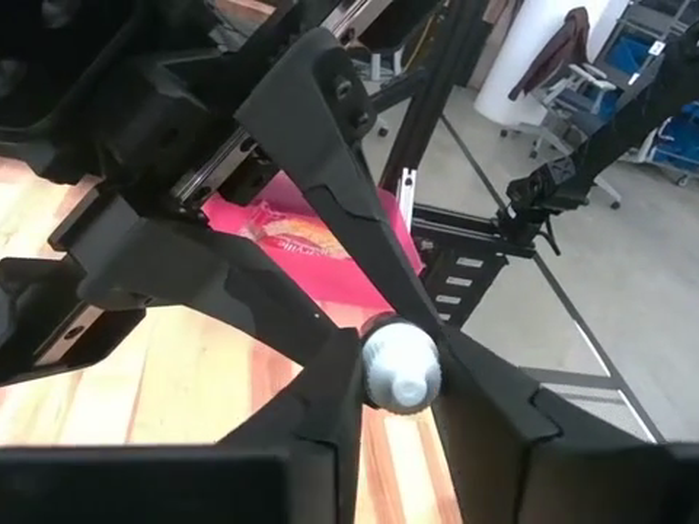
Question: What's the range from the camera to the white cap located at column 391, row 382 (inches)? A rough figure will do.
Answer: I'd estimate 4 inches.

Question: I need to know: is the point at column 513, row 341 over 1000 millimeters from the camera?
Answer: Yes.

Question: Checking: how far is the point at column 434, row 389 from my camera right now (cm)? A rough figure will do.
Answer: The camera is 9 centimeters from the point at column 434, row 389.

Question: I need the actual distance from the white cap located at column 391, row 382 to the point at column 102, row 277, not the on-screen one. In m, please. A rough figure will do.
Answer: Estimated: 0.09 meters.

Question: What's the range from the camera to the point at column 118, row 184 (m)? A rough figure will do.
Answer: Estimated at 0.14 meters.

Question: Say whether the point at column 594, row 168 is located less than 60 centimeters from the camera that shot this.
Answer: No.

